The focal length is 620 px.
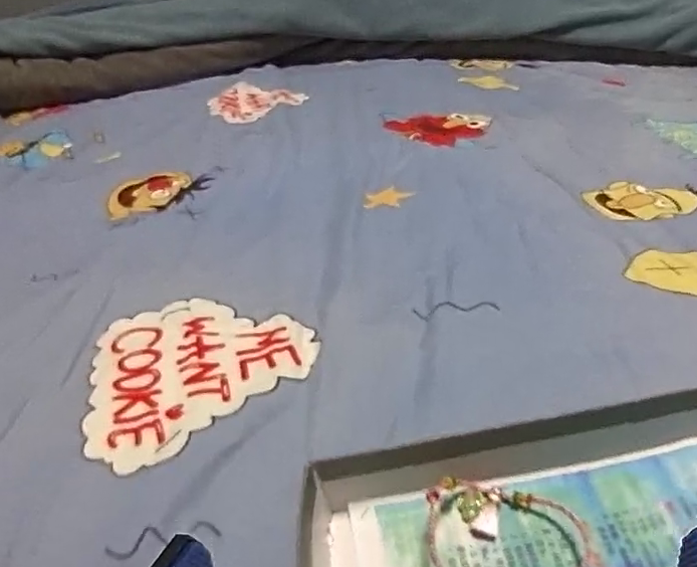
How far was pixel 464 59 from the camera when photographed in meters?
1.064

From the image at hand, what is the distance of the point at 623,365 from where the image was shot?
13.49 inches

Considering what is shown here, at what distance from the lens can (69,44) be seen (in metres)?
0.988

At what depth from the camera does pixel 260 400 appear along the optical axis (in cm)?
34.8

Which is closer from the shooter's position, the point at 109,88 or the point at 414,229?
the point at 414,229

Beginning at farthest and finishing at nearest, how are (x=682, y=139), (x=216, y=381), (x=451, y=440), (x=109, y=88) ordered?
(x=109, y=88)
(x=682, y=139)
(x=216, y=381)
(x=451, y=440)

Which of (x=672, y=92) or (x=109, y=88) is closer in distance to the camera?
(x=672, y=92)

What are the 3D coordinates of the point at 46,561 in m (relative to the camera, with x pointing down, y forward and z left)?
(0.129, 0.259, 0.156)

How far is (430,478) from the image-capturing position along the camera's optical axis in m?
0.274

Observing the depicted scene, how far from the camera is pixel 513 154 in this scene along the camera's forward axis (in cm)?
64.6

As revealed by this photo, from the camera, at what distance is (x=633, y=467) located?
10.77 inches

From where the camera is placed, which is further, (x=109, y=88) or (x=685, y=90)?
(x=109, y=88)

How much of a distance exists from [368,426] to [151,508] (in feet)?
0.402

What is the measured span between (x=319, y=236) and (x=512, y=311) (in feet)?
0.604

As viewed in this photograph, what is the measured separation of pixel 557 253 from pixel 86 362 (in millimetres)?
352

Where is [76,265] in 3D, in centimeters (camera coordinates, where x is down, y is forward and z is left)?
(-2.1, 50.8, 23.9)

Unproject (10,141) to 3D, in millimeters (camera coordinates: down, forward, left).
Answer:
(-223, 808, 506)

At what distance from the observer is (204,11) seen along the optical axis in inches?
40.24

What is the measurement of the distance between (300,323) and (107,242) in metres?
0.240

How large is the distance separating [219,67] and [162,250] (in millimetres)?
619

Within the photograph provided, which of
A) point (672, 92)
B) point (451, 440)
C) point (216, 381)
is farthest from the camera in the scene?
point (672, 92)

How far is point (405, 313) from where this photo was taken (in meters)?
0.408

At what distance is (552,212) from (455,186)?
10.4 centimetres
